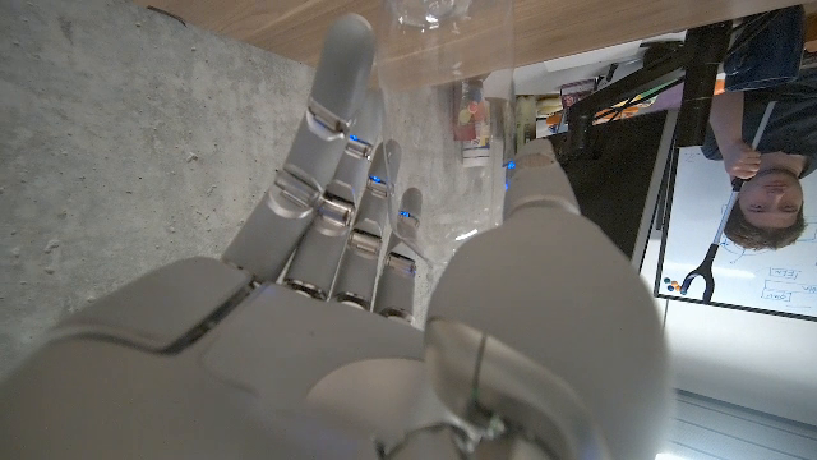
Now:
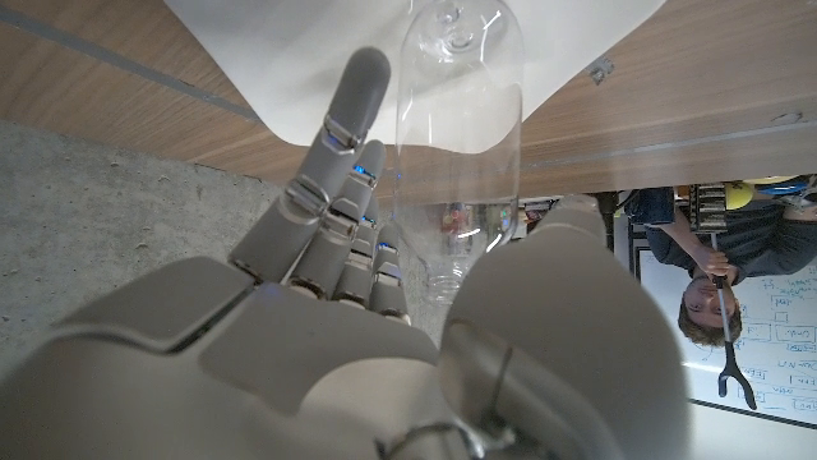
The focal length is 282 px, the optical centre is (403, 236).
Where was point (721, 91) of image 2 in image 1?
out of view
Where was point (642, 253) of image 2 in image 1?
[683, 151]
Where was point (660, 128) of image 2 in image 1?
out of view
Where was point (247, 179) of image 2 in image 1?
[159, 19]
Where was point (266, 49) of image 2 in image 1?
out of view
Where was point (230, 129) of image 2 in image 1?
out of view
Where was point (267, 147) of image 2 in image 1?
out of view
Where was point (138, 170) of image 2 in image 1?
out of view
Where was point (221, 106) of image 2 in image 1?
out of view
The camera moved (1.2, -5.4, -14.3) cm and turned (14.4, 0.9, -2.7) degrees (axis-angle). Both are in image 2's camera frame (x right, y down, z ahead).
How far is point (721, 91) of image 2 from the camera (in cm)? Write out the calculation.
Same point in image 1: out of view, so can't triangulate
Estimated depth ≈ 21.5 cm
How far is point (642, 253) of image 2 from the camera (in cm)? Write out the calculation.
Same point in image 1: (683, 151)
Lens distortion: small
Corrected for the turn = (683, 151) rotated by (-14.4, -0.9, 2.7) degrees = (666, 237)
Parallax in x = 666 − 642 = 24 px
Pixels from centre = 666 − 403 = 263 px
Depth = (focal length × move right − pixels from centre × move ahead) ÷ parallax = (282 × 1.2 − 263 × (-14.3)) ÷ 24 = (338.4 − (-3760.9)) ÷ 24 = 4099.3 ÷ 24 = 170.8 cm
